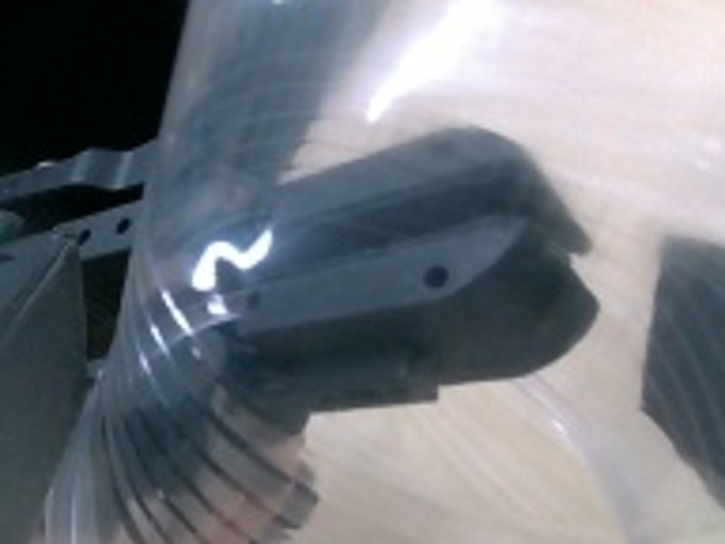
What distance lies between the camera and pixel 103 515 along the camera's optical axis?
8.9cm

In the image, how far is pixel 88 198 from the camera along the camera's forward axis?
0.486 feet

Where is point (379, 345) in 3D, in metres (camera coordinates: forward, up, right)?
(0.084, -0.007, 0.002)

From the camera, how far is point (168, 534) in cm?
9.0

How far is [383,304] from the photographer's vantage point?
8.0 centimetres

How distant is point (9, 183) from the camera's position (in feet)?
0.519

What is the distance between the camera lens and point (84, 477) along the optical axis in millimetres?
90

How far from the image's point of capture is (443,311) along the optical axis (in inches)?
3.11

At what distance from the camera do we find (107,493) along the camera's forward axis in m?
0.090

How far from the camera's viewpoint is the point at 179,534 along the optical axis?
9.0 cm
